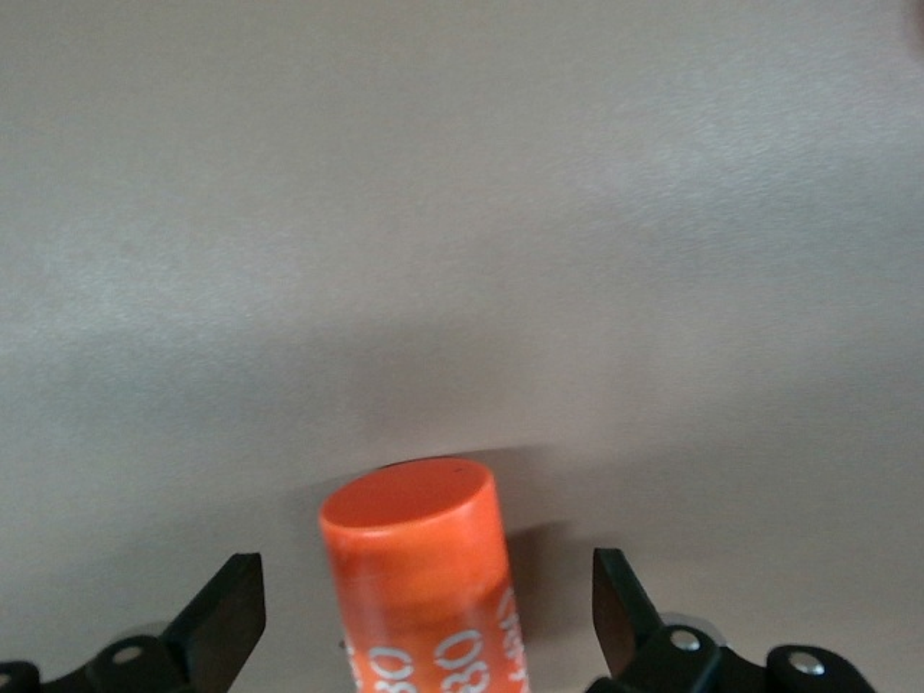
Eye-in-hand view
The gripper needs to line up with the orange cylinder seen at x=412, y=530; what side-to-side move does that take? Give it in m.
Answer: 0.002 m to the left
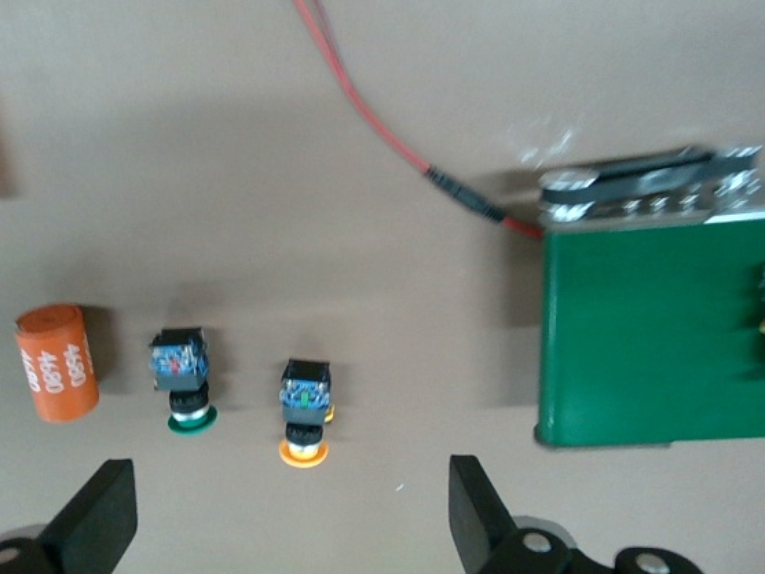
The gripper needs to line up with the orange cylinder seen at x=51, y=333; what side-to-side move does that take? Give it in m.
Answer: 0.187 m to the left
